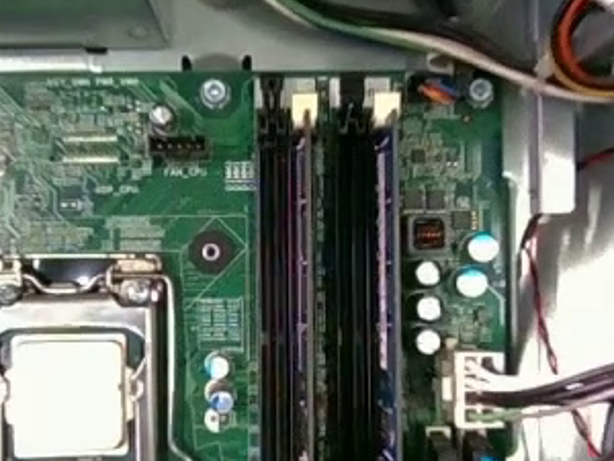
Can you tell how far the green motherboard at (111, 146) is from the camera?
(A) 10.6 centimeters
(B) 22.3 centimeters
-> (B) 22.3 centimeters
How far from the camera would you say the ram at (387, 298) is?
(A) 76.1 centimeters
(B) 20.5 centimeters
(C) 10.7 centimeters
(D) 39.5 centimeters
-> (B) 20.5 centimeters
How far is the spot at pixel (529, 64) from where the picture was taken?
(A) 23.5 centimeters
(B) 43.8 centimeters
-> (A) 23.5 centimeters
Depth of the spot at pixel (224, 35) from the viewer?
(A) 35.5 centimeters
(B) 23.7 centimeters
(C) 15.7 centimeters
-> (B) 23.7 centimeters
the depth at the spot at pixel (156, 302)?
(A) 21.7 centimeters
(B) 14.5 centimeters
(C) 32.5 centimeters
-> (A) 21.7 centimeters
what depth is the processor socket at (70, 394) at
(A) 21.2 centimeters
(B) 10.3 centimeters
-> (A) 21.2 centimeters
